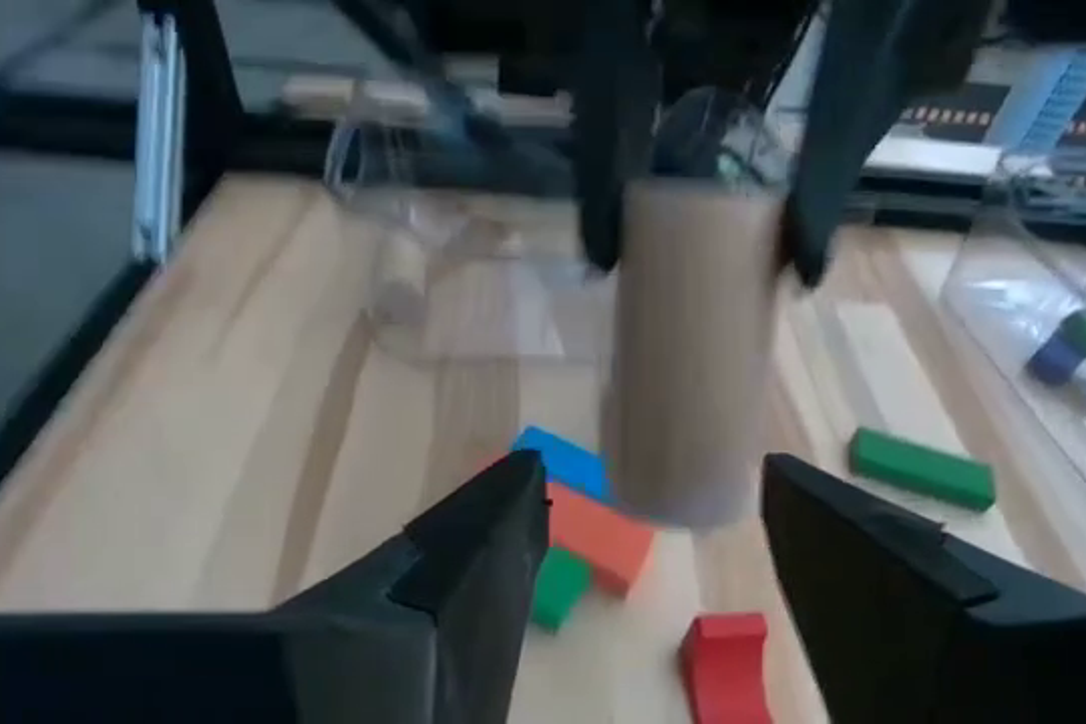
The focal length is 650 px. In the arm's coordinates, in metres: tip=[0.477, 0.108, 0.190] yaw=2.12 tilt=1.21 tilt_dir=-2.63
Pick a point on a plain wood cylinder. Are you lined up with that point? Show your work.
Plain wood cylinder: pixel (696, 344)
Where the gripper would land if lowered vertically: (643, 538)
Error right in the image ≈ 0.005 m
Error up in the image ≈ 0.016 m
Image right, in the arm's axes = (cos(yaw), sin(yaw)) = (cos(2.12), sin(2.12)) = (-0.522, 0.853)
Image up, in the arm's axes = (-sin(yaw), cos(yaw)) = (-0.853, -0.522)
Move = error right · image right + error up · image up = 0.005 · (-0.522, 0.853) + 0.016 · (-0.853, -0.522) = (-0.016, -0.004) m
New position = tip + move = (0.477, 0.108) + (-0.016, -0.004) = (0.461, 0.104) m
Length of the move = √((-0.016)² + (-0.004)²) = 0.016 m
Lined up (within 0.02 m)? 0.016 < 0.02, so yes
